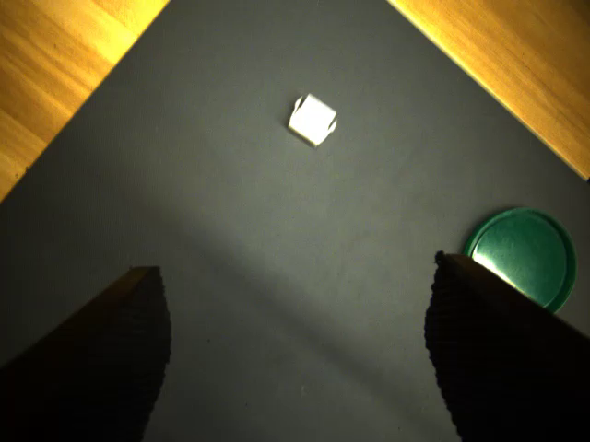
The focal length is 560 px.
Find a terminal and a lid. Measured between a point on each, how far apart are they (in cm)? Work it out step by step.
Terminal: at (312, 119), depth ≈ 30.4 cm
Lid: at (523, 258), depth ≈ 33.9 cm
Gap across the image ≈ 14.9 cm
Depth gap = 33.9 - 30.4 = 3.5 cm
Distance = √(gap across the image² + depth gap²) = √(14.9² + 3.5²) = 15.3 cm
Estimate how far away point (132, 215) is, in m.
0.302
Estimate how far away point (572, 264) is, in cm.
34.3
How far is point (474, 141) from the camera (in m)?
0.335
